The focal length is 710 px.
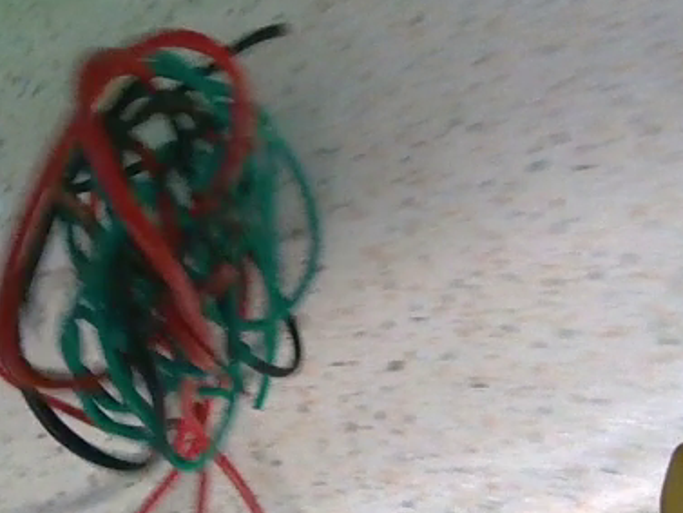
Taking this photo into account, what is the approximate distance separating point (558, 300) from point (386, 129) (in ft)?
0.228

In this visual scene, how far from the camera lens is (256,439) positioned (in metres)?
0.218

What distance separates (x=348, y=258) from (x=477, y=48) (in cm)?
7.1

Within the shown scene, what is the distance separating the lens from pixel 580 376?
207mm

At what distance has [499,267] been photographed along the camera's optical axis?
0.207 m

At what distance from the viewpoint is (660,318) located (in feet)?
0.667

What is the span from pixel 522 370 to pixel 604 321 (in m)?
0.027

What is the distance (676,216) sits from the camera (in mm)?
201

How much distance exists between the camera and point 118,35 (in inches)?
8.35

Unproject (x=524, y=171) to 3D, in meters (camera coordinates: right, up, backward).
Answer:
(0.052, 0.024, -0.204)

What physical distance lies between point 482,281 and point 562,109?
0.176ft

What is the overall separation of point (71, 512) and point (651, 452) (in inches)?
7.00

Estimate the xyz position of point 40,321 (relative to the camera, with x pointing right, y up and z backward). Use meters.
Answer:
(-0.097, -0.021, -0.222)

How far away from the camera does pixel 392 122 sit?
206 millimetres

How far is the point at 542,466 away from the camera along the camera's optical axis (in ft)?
0.689

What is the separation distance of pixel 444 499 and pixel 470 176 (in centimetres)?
9.5

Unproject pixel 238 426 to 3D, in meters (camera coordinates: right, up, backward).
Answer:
(-0.032, -0.052, -0.218)

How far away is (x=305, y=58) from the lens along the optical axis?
20.7 centimetres
